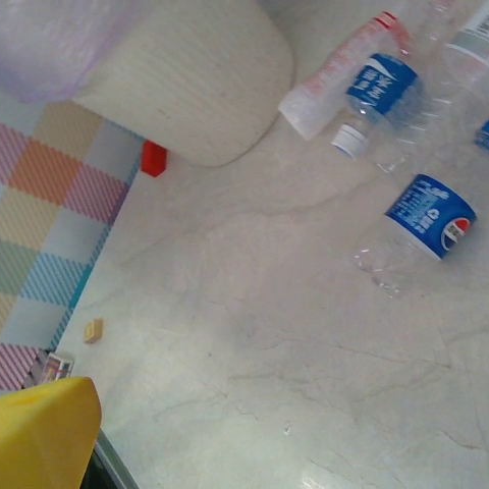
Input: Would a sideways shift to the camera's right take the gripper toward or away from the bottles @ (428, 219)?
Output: toward
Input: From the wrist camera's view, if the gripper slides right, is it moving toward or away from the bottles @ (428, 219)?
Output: toward
